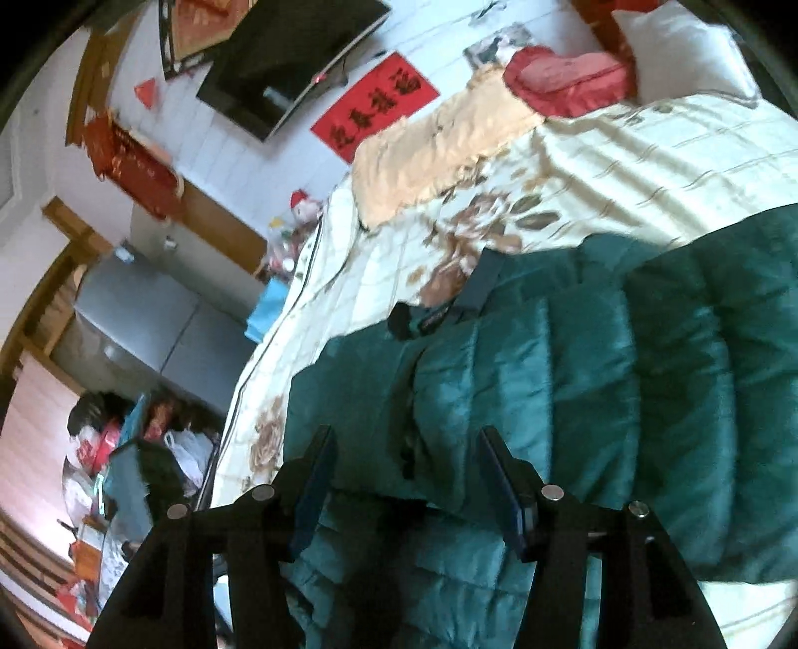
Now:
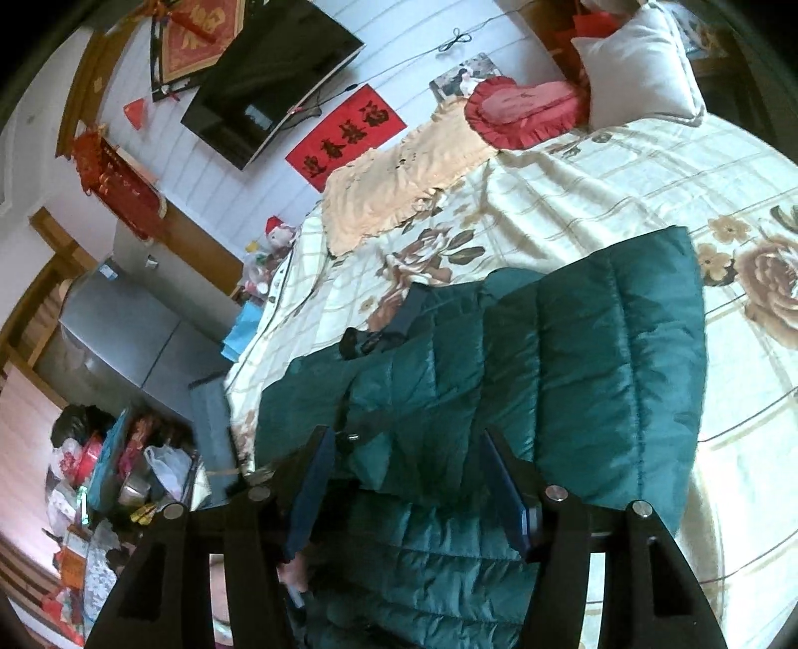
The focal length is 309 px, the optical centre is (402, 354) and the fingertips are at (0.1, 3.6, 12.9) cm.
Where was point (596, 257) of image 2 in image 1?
[752, 224]
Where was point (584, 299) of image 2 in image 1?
[760, 272]
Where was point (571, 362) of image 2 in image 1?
[767, 353]
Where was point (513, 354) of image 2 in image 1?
[682, 338]
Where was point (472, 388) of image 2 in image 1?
[617, 381]
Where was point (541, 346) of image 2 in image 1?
[724, 329]
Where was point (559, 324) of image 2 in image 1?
[740, 302]
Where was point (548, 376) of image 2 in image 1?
[741, 370]
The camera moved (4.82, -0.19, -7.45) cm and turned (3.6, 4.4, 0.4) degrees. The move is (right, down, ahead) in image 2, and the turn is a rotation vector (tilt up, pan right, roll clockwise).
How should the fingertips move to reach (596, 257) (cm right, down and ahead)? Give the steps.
Match in image 1: (752, 224)
Lens distortion: too large to triangulate
Depth ≈ 14.9 cm
Right of the camera ≈ 11.4 cm
Down from the camera ≈ -5.7 cm
From the fingertips = (right, down, depth) − fingertips = (11.4, -5.7, 14.9) − (0.1, 3.6, 12.9) = (11.3, -9.3, 2.0) cm
Would the fingertips close on that exact spot? no
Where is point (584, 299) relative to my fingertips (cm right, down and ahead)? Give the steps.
Match in image 1: (760, 272)
Lens distortion: too large to triangulate
Depth ≈ 14.4 cm
Right of the camera ≈ 9.8 cm
Down from the camera ≈ -3.0 cm
From the fingertips = (right, down, depth) − fingertips = (9.8, -3.0, 14.4) − (0.1, 3.6, 12.9) = (9.7, -6.6, 1.5) cm
Would the fingertips close on that exact spot? no
